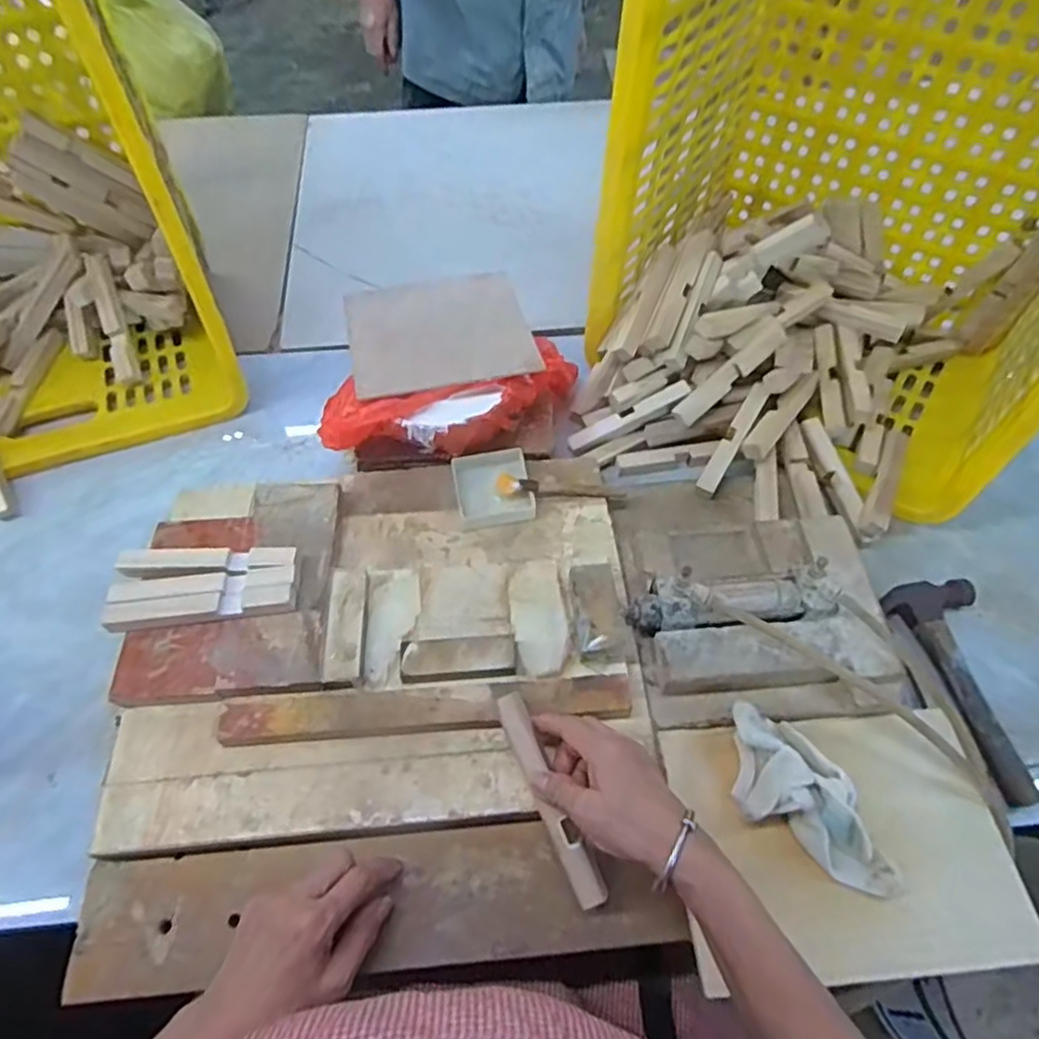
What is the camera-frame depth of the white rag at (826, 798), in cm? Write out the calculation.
Edges: (735, 742), (899, 884)
True span across the view: about 15.9 cm
Span in the image = sqrt((899 - 735)^2 + (884 - 742)^2) = 217 px
Focal length: about 660 px
Depth = focal length * true span / span in the image = 660 * 15.9 / 217 = 48.4 cm
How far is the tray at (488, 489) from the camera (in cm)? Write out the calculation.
Edges: (458, 508), (535, 496)
True span across the view: about 7.6 cm
Span in the image = sqrt((535 - 458)^2 + (508 - 496)^2) = 78 px
Depth = focal length * true span / span in the image = 660 * 7.6 / 78 = 64.3 cm
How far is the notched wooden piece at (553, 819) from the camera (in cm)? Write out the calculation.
Edges: (504, 695), (598, 908)
True span across the view: about 16.5 cm
Span in the image = sqrt((598 - 504)^2 + (908 - 695)^2) = 233 px
Depth = focal length * true span / span in the image = 660 * 16.5 / 233 = 46.7 cm
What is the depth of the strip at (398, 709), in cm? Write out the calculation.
Edges: (217, 723), (630, 694)
True span across the view: about 31.7 cm
Span in the image = sqrt((630 - 217)^2 + (723 - 694)^2) = 414 px
Depth = focal length * true span / span in the image = 660 * 31.7 / 414 = 50.5 cm
